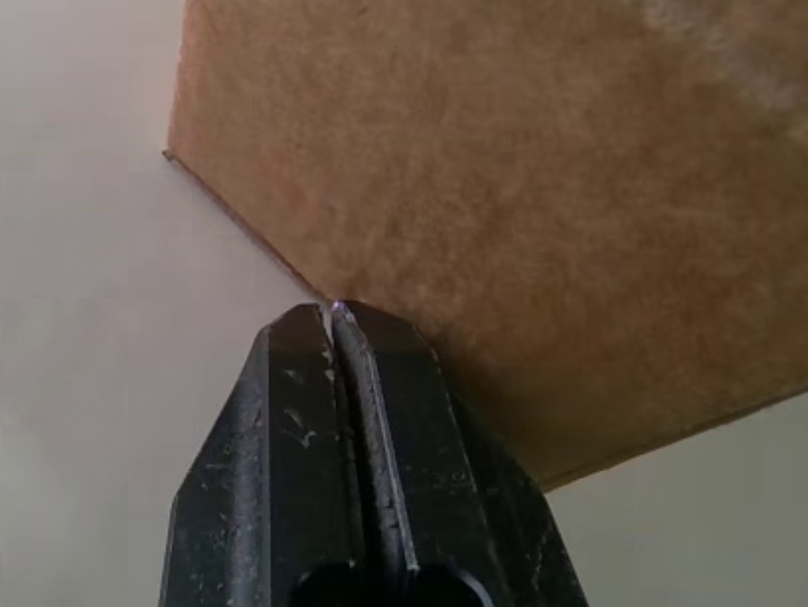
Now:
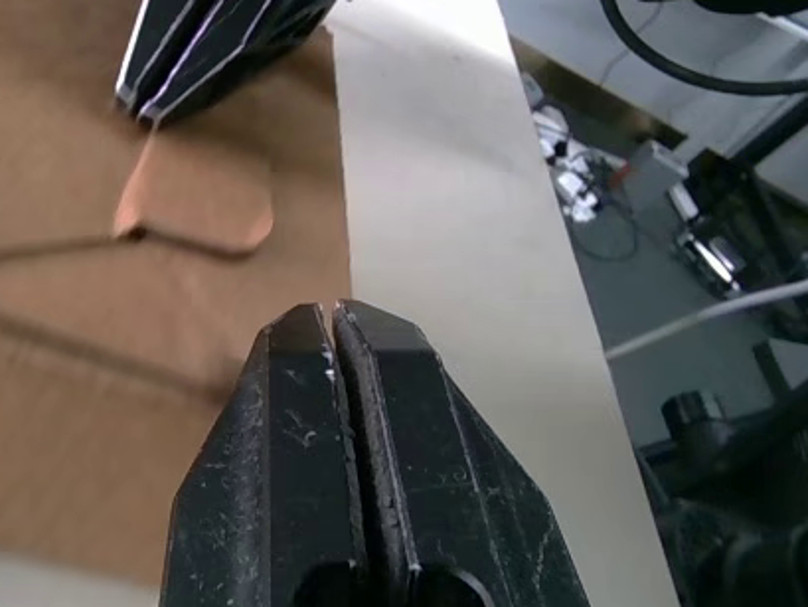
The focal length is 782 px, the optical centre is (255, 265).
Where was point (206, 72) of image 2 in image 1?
out of view
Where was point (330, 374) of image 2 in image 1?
on the gripper
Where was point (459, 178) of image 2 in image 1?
out of view
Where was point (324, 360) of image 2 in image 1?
on the gripper
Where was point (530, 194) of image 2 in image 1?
out of view
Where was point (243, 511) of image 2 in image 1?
on the gripper
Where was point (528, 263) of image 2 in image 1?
out of view
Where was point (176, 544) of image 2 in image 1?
on the gripper
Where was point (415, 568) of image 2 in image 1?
on the gripper
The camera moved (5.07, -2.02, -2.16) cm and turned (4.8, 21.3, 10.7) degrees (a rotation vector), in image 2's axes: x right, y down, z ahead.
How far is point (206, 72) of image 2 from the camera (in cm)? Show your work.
Same point in image 1: out of view, so can't triangulate
Depth ≈ 12.4 cm
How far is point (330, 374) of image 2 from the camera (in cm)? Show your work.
Same point in image 1: it moves with the camera, so can't triangulate
Depth ≈ 7.5 cm
